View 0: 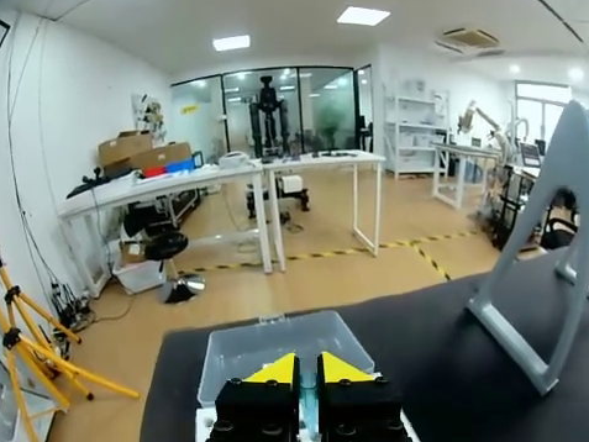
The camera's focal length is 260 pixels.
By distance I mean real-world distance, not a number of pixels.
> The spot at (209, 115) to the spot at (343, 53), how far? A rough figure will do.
About 3.2 metres
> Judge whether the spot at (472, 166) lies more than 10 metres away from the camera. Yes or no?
No
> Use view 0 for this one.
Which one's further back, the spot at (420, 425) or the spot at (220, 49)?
The spot at (220, 49)
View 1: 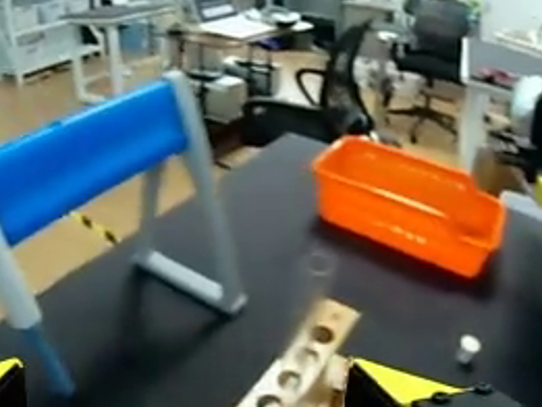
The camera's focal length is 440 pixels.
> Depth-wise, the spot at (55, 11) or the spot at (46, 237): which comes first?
The spot at (46, 237)
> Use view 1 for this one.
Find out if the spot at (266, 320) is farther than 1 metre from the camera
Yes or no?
No
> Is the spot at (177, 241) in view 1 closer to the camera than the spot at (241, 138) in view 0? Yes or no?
Yes
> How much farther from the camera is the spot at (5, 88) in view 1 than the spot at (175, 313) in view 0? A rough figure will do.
2.3 metres
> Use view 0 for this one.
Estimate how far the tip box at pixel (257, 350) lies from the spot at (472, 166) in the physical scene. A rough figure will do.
About 5.2 metres
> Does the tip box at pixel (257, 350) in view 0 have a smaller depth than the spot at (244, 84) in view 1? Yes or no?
Yes
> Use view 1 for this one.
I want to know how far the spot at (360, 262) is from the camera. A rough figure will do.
About 0.6 metres
